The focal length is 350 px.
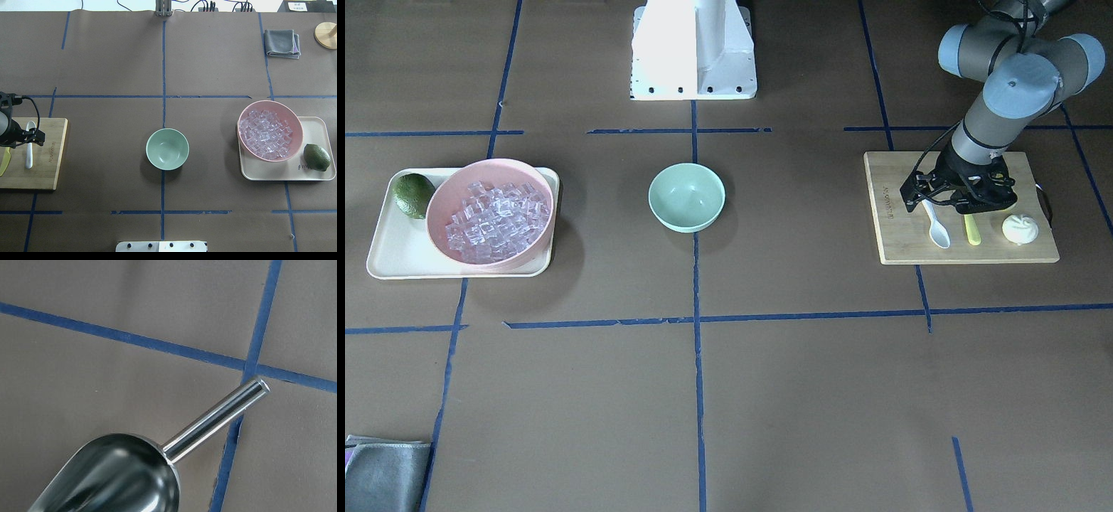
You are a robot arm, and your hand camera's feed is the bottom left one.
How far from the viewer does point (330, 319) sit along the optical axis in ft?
1.07

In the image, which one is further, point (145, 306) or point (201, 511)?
point (145, 306)

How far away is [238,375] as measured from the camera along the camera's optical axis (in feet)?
1.06

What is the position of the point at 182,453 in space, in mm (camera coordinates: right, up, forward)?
(11, -54, 273)

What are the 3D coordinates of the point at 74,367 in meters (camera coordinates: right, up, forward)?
(-0.089, 0.017, 0.332)

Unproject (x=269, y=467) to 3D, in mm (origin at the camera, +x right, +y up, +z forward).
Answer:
(90, -73, 311)

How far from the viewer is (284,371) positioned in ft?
1.06

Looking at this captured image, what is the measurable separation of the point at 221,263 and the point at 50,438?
231mm

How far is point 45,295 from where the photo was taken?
343 mm

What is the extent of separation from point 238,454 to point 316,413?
3.12 inches

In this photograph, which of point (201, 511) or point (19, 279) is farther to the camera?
point (19, 279)

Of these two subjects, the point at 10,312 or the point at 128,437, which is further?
the point at 10,312

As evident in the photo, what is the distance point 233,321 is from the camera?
13.04 inches

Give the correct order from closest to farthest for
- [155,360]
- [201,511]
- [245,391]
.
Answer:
1. [245,391]
2. [201,511]
3. [155,360]

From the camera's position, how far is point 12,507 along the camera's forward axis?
0.32 meters

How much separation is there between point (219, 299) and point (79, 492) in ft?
0.70

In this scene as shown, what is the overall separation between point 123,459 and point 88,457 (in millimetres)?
29

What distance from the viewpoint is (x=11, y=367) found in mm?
334

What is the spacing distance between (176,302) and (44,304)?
0.13 meters

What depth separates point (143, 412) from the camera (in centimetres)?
32.4

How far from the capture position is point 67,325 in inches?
13.30

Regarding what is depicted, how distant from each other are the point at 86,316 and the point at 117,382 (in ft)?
0.23

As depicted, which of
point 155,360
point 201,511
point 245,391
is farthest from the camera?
point 155,360
